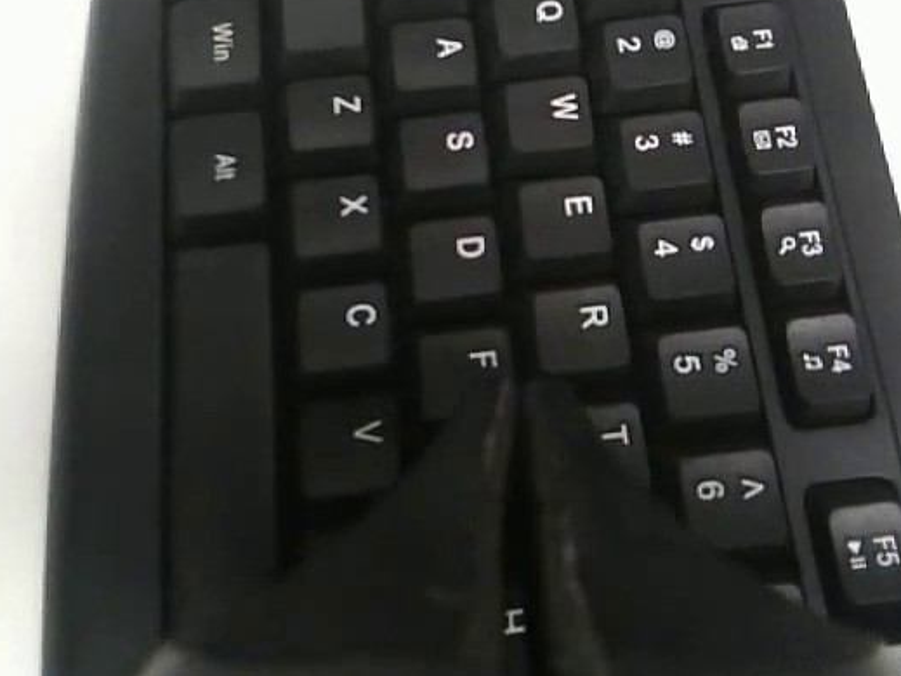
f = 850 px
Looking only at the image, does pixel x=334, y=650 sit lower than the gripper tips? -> Yes.
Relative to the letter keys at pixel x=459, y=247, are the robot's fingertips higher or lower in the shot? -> Lower.
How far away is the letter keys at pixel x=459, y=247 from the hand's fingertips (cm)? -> 4 cm.
